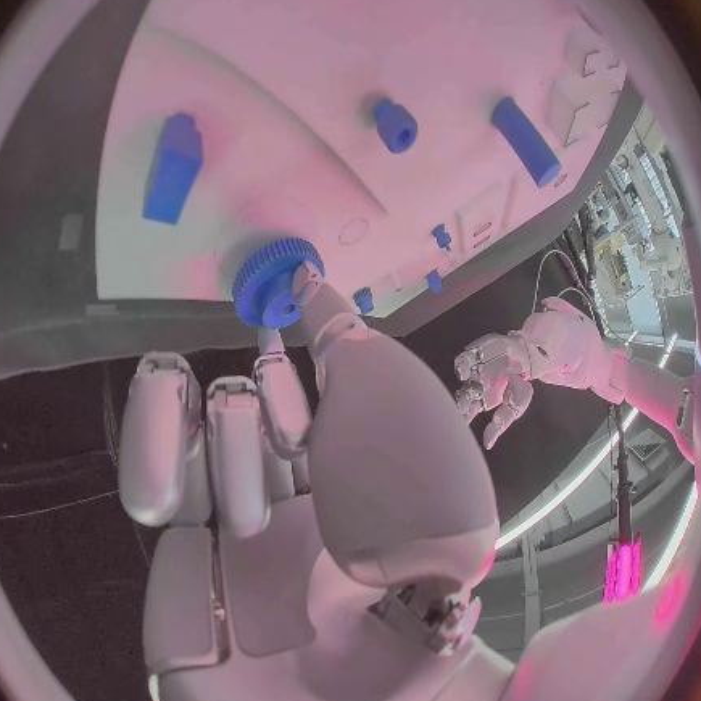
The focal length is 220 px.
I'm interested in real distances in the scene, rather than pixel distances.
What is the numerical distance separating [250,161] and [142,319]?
0.414 feet

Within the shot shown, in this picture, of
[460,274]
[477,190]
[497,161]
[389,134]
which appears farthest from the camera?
[460,274]

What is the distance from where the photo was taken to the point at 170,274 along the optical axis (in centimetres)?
9.7

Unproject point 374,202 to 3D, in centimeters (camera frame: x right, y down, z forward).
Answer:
(1.7, -7.7, 13.0)

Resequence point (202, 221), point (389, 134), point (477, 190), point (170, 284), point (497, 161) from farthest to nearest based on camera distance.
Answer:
point (477, 190) → point (497, 161) → point (170, 284) → point (202, 221) → point (389, 134)

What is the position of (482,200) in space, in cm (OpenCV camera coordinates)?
(12.5, -11.3, 16.7)

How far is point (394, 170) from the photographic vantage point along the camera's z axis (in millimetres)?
98

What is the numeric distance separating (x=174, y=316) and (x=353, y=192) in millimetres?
149

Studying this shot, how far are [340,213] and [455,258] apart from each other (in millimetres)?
233

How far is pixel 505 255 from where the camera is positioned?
0.403m

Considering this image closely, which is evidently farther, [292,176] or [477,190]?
[477,190]

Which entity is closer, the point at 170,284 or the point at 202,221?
the point at 202,221

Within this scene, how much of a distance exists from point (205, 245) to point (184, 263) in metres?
0.017

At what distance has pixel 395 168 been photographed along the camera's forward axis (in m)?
0.097

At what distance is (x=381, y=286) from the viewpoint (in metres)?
0.268

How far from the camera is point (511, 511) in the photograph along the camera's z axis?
0.957m

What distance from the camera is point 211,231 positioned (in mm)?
90

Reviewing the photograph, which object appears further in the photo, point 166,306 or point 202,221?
point 166,306

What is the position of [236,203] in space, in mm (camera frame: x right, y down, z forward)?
(-53, -57, 86)

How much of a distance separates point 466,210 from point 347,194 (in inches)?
5.12

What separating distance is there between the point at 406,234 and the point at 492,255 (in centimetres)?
29.4

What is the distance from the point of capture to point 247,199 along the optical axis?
8.7 cm

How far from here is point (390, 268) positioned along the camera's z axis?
0.234 m
